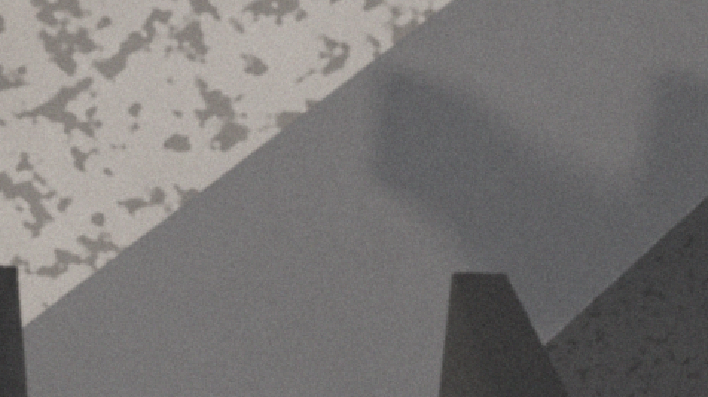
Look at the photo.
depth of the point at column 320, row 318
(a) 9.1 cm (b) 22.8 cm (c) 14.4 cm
b
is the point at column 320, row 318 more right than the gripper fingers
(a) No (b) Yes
b
